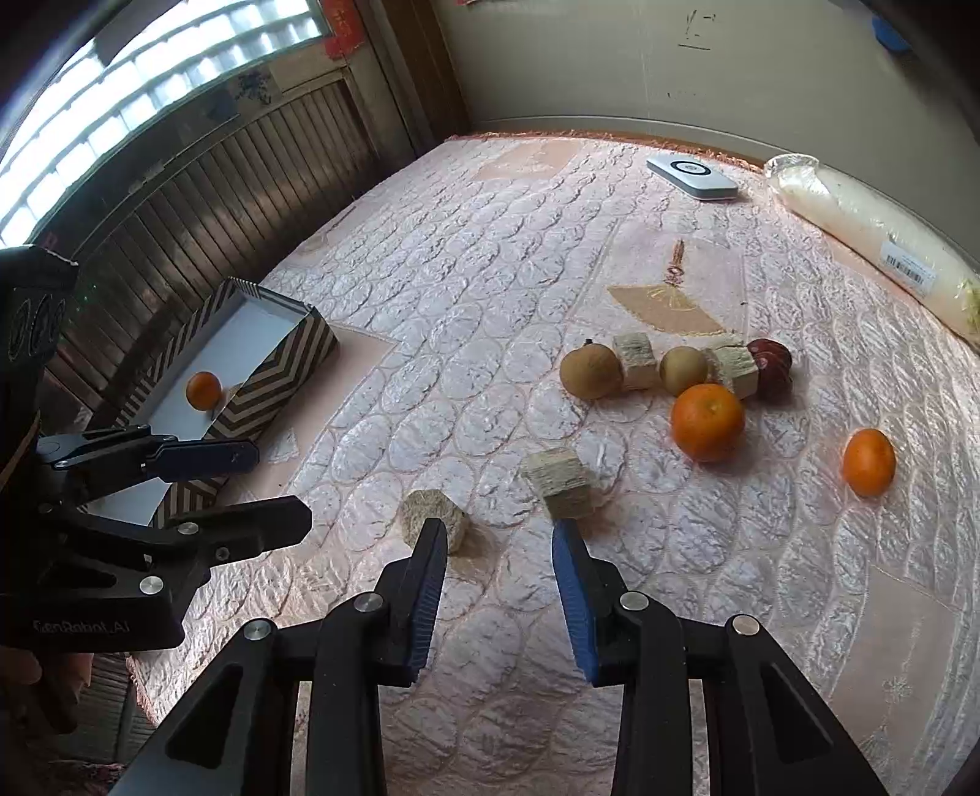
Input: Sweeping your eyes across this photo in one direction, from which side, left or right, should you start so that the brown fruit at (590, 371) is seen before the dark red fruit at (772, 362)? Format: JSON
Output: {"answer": "left"}
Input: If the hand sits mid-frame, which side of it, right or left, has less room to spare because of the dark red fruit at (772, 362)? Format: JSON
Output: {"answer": "right"}
